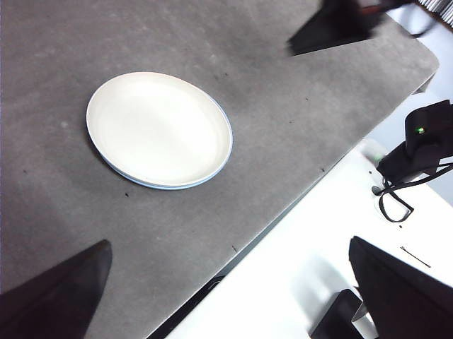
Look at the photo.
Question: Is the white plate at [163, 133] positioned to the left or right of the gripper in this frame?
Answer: Left.

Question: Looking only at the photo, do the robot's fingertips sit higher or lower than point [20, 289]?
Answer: Higher.

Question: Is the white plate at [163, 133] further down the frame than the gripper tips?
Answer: No.

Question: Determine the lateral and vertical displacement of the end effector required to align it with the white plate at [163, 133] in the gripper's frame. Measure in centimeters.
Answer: Left 10.4 cm, then down 4.8 cm.

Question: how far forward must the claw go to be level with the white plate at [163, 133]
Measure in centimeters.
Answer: Roughly 36.7 cm.

